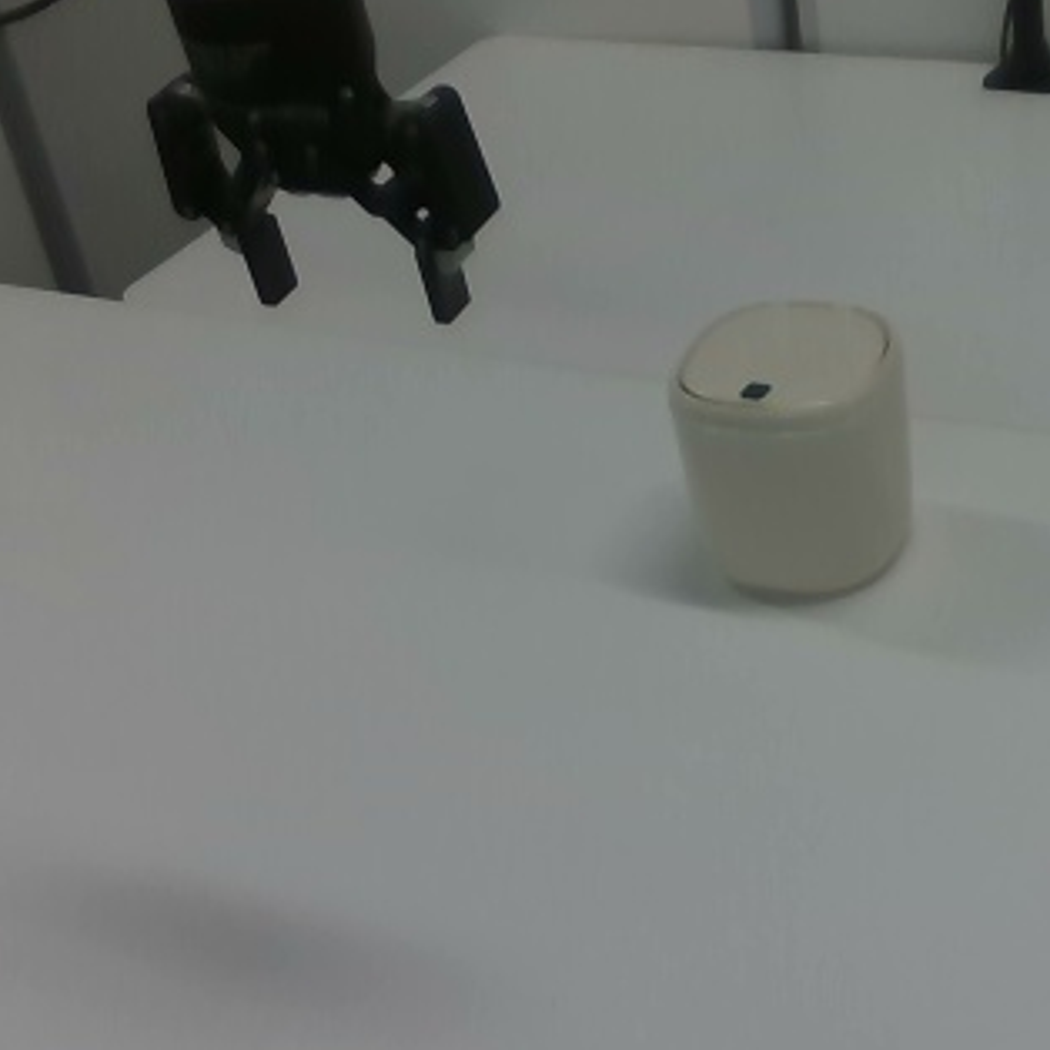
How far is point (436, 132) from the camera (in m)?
0.815
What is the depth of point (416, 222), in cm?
84.3
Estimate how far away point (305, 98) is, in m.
0.804
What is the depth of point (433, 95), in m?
0.820
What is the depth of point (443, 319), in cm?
87.4
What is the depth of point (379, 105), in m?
0.830
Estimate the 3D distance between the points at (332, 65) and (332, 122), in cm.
3.0
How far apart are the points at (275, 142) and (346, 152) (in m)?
0.033
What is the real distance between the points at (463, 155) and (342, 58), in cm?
6.1
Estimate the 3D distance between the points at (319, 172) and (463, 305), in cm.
8.4
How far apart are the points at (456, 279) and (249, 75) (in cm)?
12.3
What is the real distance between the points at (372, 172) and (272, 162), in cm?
4.3
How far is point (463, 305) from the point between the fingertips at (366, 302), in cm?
5.5
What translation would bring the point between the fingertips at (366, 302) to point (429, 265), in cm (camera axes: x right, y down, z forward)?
3.5, -1.1, -4.5
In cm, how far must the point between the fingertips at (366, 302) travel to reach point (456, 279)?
6.0
